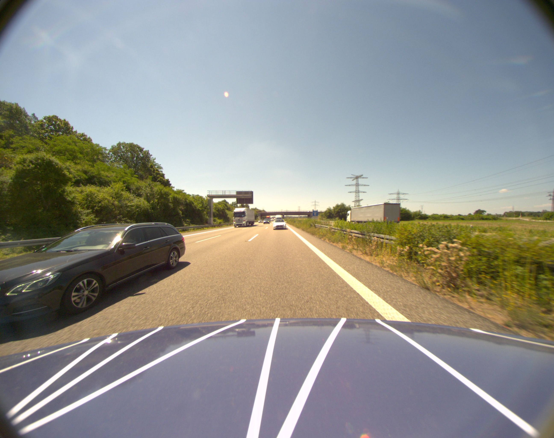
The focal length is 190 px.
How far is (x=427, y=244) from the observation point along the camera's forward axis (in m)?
5.27

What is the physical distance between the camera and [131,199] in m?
25.6

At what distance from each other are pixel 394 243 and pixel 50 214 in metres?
22.8

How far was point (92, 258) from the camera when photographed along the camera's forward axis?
13.1ft

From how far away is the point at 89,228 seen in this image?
17.5m

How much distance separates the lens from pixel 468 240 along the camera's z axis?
4457mm

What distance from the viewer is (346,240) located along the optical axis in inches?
438

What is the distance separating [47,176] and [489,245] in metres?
23.1

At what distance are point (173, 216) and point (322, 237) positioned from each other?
93.1 ft

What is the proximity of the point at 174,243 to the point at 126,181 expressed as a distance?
29.9m

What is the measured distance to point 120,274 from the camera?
13.6 ft

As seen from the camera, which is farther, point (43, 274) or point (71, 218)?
point (71, 218)

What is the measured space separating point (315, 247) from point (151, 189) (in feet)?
86.1

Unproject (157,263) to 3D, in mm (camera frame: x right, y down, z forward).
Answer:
(-3470, 1211, 5588)

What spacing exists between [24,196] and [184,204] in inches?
936

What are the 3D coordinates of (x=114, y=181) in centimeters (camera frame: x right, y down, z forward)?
(-2384, -571, 2838)

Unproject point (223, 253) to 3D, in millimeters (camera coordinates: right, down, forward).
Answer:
(-2645, 1598, 9470)

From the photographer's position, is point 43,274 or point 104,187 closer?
point 43,274

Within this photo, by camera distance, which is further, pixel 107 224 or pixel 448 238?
pixel 107 224

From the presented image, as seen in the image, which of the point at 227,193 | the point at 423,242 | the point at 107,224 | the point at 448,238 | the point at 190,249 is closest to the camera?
the point at 448,238

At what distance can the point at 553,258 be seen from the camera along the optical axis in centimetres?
320

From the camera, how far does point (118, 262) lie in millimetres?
4129

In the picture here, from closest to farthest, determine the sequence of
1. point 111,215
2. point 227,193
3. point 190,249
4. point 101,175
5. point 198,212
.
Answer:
point 190,249, point 111,215, point 101,175, point 198,212, point 227,193
